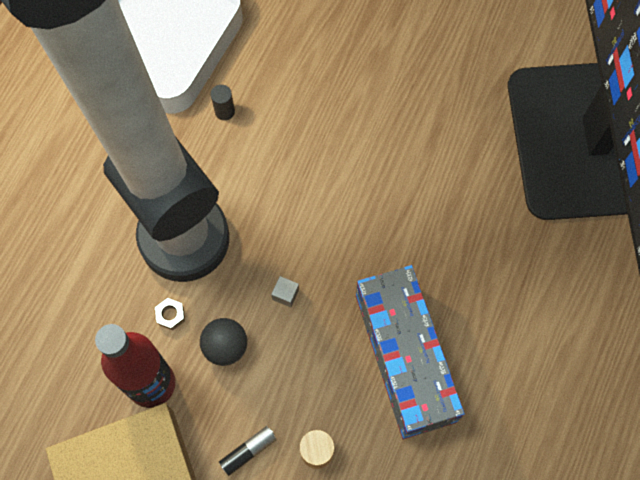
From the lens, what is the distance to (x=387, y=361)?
1.08 m

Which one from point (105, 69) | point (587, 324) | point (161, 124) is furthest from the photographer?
point (587, 324)

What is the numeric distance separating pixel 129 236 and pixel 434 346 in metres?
0.41

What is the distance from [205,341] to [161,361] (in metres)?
0.08

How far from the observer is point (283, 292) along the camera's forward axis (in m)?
1.15

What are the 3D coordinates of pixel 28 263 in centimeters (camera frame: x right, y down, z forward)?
(-37.0, 3.0, 119.2)

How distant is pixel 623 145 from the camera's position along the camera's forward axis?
107.1 cm

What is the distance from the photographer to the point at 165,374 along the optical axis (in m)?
1.07

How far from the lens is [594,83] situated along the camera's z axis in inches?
49.78

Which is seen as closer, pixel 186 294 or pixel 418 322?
pixel 418 322

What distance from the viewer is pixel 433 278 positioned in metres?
1.18

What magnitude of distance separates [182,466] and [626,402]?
0.53m

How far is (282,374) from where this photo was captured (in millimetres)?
1144

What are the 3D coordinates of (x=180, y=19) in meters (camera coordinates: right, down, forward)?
(-0.194, -0.307, 1.307)

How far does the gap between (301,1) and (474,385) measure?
22.99 inches

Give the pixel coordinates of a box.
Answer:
[408, 352]

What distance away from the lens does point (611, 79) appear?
3.592 feet

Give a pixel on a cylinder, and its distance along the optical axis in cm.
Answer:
(222, 102), 121.1 cm

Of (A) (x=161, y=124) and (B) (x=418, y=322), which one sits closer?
(A) (x=161, y=124)
